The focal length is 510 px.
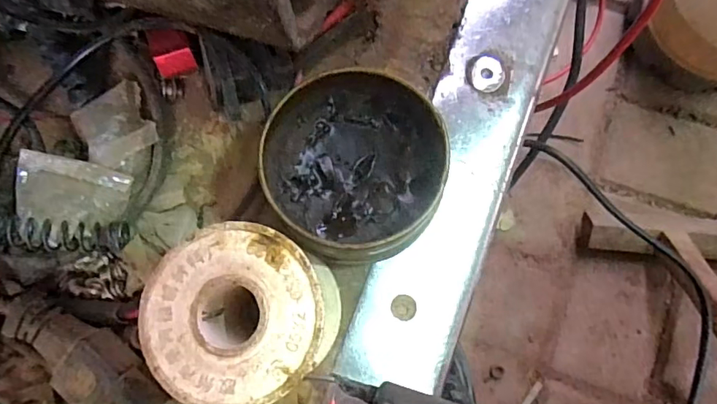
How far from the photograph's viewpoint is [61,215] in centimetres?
19.1

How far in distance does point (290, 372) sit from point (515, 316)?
15.86 inches

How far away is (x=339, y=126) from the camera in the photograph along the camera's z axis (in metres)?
0.191

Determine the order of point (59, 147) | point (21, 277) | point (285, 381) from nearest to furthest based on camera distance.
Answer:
point (285, 381) < point (21, 277) < point (59, 147)

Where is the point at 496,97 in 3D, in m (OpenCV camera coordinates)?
(0.058, -0.044, 0.214)

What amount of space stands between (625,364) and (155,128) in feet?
1.565

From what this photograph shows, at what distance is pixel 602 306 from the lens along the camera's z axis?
497mm

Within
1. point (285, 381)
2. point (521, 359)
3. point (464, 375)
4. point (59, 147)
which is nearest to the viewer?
point (285, 381)

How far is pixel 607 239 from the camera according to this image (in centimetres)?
48.0

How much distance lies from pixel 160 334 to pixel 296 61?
0.116 m

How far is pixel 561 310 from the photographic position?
499 millimetres

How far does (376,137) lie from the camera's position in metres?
0.190

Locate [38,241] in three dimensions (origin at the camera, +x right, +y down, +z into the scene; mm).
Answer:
(-119, 15, 188)

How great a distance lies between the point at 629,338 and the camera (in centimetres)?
49.0

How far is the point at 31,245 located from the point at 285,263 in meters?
0.105

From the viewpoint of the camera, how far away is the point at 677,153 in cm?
52.1

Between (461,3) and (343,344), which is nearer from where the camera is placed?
(343,344)

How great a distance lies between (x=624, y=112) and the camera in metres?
0.533

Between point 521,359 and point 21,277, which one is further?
point 521,359

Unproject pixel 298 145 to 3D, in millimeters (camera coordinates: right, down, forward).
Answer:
(-22, -21, 188)

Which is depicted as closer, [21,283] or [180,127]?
[21,283]

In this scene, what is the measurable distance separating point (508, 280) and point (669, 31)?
28.2 centimetres

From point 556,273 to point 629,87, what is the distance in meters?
0.216
